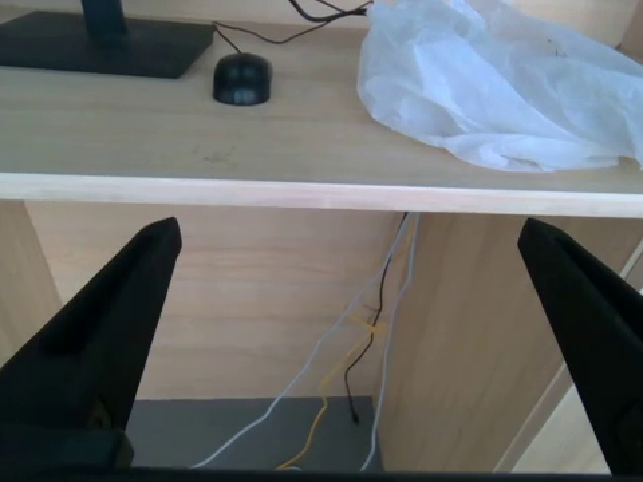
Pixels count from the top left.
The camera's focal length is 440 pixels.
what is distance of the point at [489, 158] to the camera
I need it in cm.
30.8 centimeters.
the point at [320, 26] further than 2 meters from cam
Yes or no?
No
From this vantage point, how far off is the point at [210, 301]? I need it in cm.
98.0 centimeters from the camera.
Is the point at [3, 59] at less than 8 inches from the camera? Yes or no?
No
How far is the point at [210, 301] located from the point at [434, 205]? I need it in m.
Close to 0.783 meters.
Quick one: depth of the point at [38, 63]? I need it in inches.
I'd estimate 16.6 inches.
